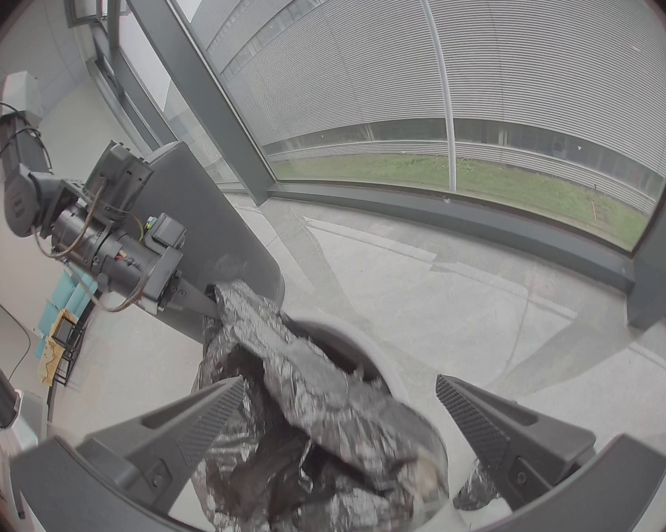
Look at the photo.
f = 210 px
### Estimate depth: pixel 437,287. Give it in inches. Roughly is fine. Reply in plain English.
In this image, the depth of pixel 437,287 is roughly 16 in.

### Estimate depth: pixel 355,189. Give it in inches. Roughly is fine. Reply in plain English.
In this image, the depth of pixel 355,189 is roughly 27 in.

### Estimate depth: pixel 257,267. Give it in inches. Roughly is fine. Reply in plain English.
In this image, the depth of pixel 257,267 is roughly 17 in.

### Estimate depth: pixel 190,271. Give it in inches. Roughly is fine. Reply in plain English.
In this image, the depth of pixel 190,271 is roughly 12 in.

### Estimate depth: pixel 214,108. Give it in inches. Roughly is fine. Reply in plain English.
In this image, the depth of pixel 214,108 is roughly 28 in.

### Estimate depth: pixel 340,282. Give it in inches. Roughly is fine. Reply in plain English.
In this image, the depth of pixel 340,282 is roughly 21 in.

